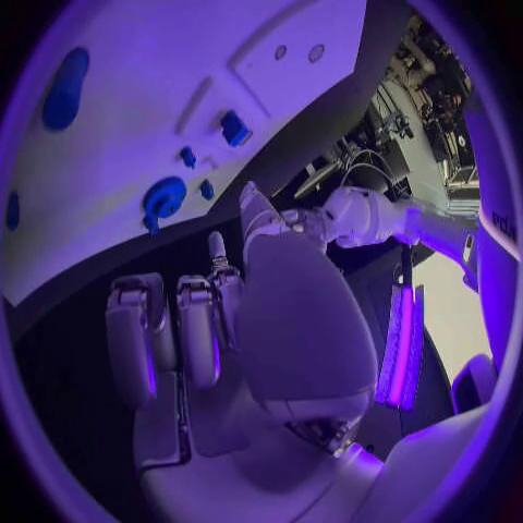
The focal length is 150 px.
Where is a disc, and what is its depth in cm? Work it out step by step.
Location: (163, 199)
Edge pixels: (155, 216), (175, 177)
Apparent span = sqrt((175 - 155)**2 + (216 - 177)**2) = 44 px
Physical span ~ 5.0 cm
Distance = focal length * physical span / apparent span = 150 * 5.0 / 44 = 17.0 cm
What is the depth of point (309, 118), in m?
0.22
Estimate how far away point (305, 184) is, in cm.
150.8
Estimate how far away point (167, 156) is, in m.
0.12
